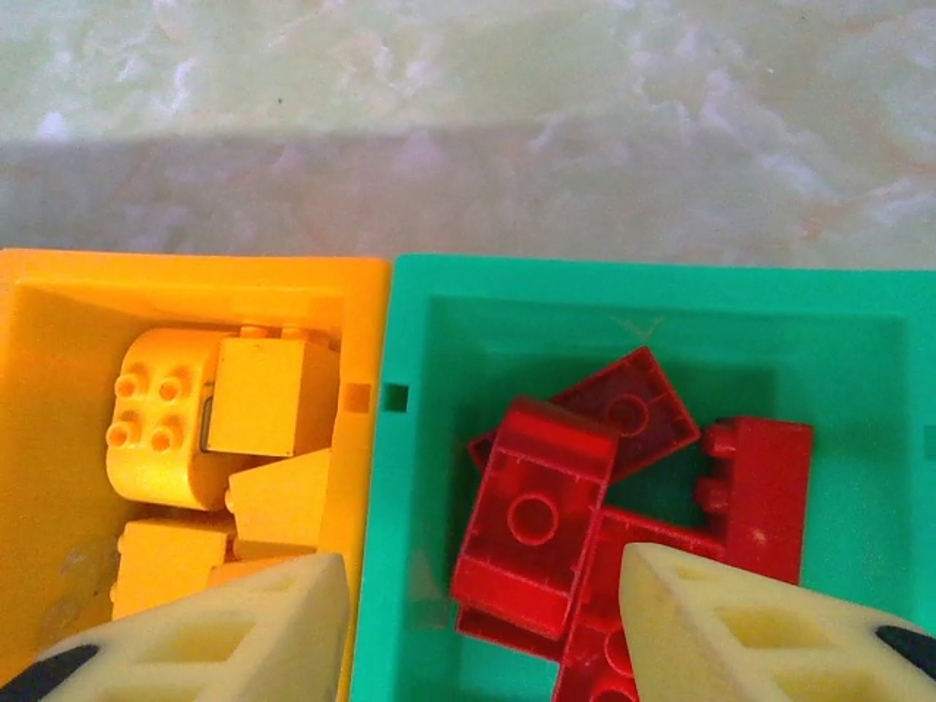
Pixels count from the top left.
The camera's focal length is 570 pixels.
Input: To slide the orange-yellow brick at pixel (274, 405) until it touches the red lego at pixel (544, 483), which way, right or left, must the orange-yellow brick at pixel (274, 405) be pushed as seen in the image?
Output: right
Input: Sweeping a sheet leftward across the whole view, which ends up covered last: the red lego at pixel (544, 483) or the orange-yellow brick at pixel (274, 405)?
Output: the orange-yellow brick
